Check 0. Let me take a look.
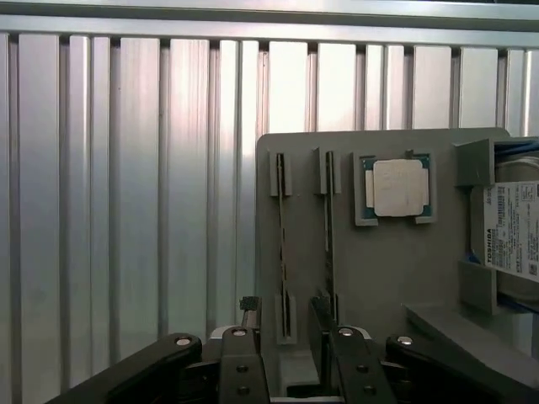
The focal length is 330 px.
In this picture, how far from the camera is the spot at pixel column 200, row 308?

Approximately 271 millimeters

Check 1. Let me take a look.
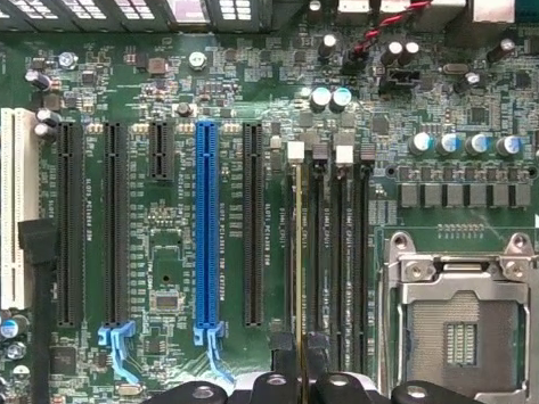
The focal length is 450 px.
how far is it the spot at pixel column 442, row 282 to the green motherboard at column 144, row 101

Approximately 158 millimeters

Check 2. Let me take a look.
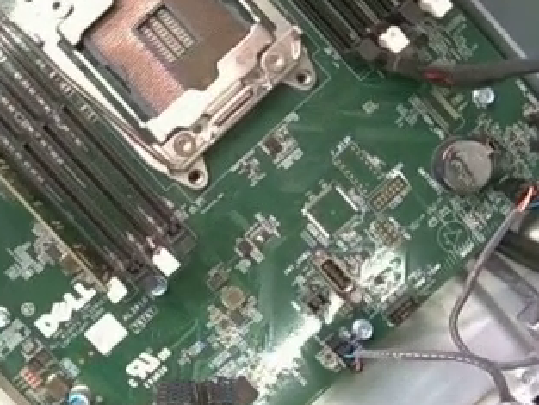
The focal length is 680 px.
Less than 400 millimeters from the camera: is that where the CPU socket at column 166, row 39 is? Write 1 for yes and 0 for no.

1

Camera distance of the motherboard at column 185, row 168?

Approximately 258 millimeters

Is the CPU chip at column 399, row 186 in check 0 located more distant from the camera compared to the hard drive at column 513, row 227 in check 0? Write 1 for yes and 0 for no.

1

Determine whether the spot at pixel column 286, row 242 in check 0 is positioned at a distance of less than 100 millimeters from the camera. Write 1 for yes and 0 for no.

0

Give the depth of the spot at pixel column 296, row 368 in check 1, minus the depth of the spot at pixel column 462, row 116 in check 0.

-151 millimeters

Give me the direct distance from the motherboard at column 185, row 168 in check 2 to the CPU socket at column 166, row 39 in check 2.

Approximately 50 millimeters

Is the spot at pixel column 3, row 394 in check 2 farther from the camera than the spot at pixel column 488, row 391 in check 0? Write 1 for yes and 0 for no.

1

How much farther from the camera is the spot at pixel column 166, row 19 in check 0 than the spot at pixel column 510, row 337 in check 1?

66 millimeters

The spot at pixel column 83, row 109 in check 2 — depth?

Approximately 252 millimeters

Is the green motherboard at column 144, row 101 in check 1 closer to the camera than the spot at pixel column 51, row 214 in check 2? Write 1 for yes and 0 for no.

1

